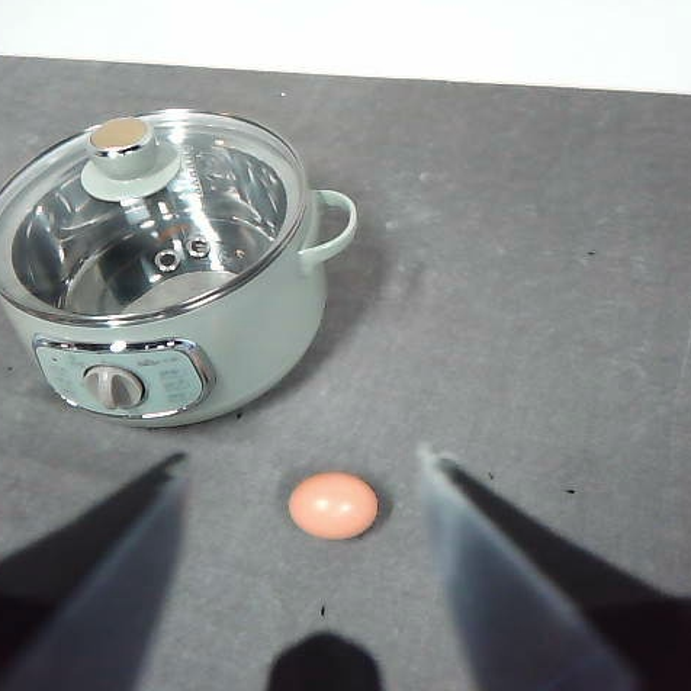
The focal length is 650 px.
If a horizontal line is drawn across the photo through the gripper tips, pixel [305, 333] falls above it.
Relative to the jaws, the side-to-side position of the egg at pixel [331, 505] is 0.009 m to the right.
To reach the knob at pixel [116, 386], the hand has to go left.
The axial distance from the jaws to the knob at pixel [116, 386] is 0.283 m.
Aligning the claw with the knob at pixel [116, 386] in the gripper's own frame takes 0.130 m to the left and 0.110 m down.
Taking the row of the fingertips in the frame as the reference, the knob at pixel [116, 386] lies above it.
